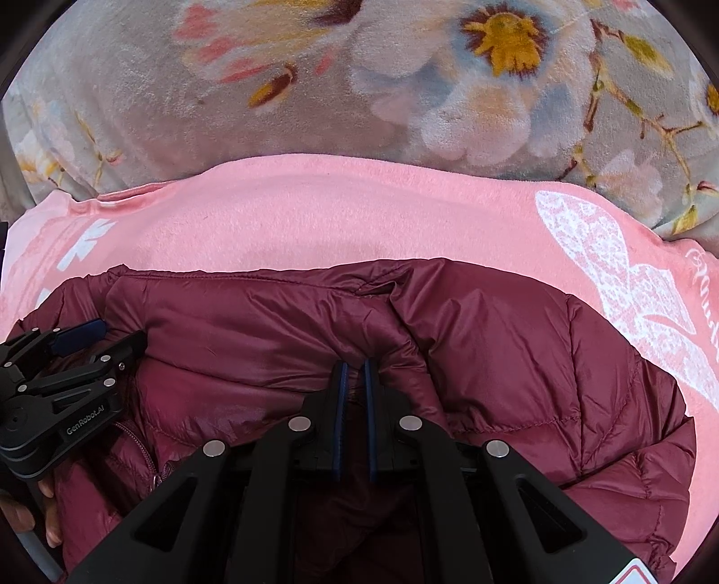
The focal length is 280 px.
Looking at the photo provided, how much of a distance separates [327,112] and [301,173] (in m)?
0.061

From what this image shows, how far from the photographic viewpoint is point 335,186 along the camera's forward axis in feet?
0.679

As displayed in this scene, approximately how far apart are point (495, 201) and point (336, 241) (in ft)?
0.480

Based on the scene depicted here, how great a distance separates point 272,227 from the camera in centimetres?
17.8

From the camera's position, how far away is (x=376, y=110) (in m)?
0.200

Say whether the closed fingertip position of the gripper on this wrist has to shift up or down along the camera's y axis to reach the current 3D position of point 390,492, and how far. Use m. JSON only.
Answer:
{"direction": "down", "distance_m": 0.027}

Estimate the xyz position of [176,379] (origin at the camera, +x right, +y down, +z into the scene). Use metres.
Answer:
(-0.096, 0.040, 0.119)

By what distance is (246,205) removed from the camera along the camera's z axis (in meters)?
0.195

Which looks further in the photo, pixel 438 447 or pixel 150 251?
pixel 150 251

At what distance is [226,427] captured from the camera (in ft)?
0.346

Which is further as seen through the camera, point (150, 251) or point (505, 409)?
point (150, 251)

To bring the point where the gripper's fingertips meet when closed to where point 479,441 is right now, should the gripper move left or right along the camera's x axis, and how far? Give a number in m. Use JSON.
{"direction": "right", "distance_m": 0.042}

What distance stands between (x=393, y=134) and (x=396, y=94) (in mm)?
43

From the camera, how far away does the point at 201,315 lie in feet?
0.418

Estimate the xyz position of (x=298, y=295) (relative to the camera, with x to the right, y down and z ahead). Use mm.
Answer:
(-28, -3, 124)

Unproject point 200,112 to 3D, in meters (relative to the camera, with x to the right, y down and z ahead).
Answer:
(-0.153, -0.181, 0.188)

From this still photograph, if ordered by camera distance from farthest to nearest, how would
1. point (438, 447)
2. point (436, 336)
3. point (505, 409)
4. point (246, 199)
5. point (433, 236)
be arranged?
point (246, 199) > point (433, 236) > point (436, 336) > point (505, 409) > point (438, 447)

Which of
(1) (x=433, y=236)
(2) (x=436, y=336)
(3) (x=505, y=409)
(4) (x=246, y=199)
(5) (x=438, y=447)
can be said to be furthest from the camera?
(4) (x=246, y=199)

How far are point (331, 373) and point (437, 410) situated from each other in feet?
0.148

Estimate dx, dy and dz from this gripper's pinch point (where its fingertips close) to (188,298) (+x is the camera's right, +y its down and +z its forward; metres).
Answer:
(-0.095, -0.039, 0.003)

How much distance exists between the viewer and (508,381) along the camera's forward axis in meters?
0.091

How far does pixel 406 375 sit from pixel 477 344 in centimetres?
3.1

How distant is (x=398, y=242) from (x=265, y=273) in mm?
81

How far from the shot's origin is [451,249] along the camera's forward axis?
0.166m

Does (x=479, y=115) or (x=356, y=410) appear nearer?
(x=356, y=410)

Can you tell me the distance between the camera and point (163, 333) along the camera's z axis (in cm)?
12.9

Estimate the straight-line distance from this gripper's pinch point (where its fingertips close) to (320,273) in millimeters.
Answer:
54
